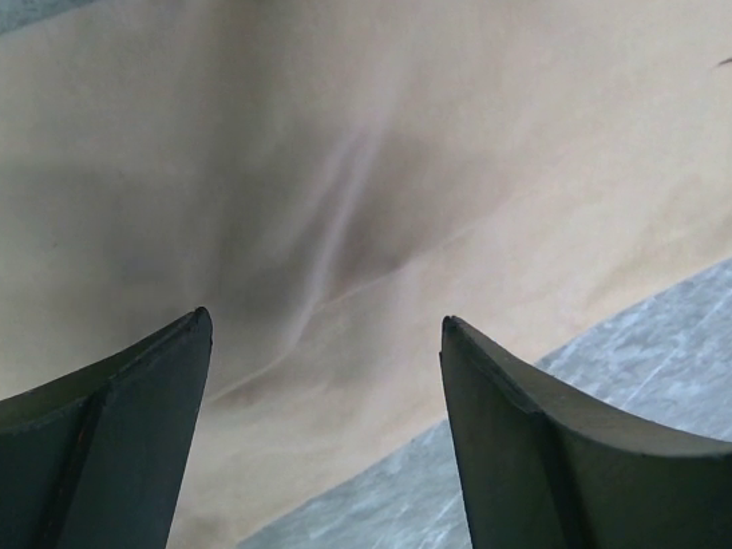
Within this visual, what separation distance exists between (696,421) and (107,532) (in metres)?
0.476

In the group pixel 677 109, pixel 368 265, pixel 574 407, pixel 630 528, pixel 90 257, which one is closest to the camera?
pixel 630 528

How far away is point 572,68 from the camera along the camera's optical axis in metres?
0.180

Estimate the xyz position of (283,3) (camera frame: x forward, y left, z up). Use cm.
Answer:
(12.6, 2.0, 6.6)

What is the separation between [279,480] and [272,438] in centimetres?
2.8

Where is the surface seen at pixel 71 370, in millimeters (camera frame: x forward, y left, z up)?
(154, 89, -29)

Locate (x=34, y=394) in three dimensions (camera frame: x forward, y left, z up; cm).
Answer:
(8.6, 5.6, -2.0)

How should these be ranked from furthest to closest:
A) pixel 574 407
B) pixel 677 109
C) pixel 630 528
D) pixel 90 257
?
pixel 677 109 > pixel 90 257 > pixel 574 407 > pixel 630 528

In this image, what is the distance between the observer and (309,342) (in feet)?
0.635

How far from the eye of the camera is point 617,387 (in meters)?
0.335

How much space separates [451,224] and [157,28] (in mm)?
116

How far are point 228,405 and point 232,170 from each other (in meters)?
0.091

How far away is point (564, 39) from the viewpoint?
0.563ft

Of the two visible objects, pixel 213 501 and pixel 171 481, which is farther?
pixel 213 501

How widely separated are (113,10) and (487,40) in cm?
10.5

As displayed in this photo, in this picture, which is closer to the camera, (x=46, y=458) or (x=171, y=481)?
(x=46, y=458)

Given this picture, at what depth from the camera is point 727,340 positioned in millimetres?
377

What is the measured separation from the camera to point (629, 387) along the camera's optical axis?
343mm

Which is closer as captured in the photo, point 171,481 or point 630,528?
point 630,528

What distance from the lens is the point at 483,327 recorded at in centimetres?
23.5

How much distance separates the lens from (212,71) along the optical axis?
127 millimetres

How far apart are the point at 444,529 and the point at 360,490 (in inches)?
3.92

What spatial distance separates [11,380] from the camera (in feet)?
0.483
